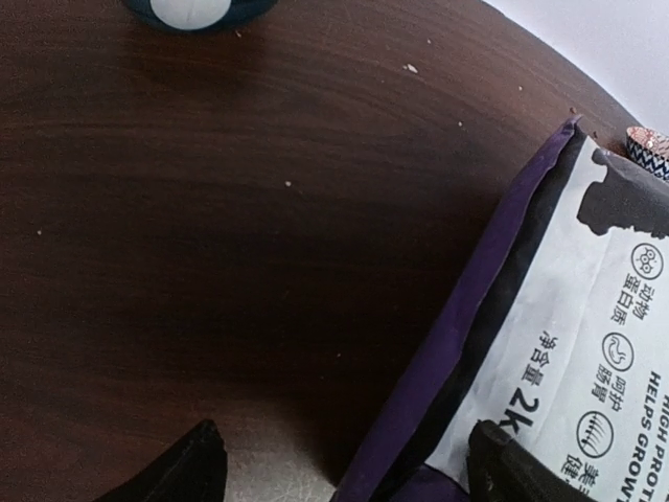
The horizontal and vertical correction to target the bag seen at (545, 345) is 3 inches right and 1 inch up.
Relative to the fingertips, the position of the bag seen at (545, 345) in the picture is higher.
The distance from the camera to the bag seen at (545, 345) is 4 inches.
